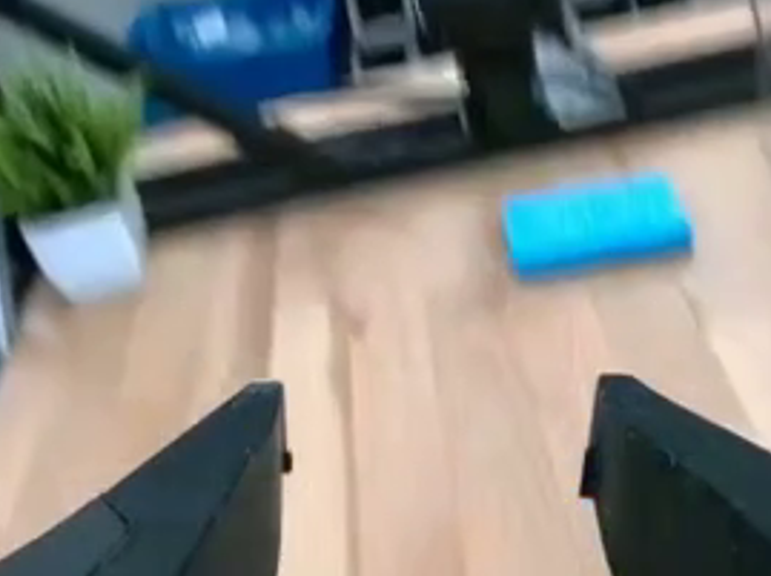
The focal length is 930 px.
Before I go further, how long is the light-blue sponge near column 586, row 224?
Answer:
Lengthwise, the light-blue sponge near column 586, row 224 comes in at around 0.104 metres.
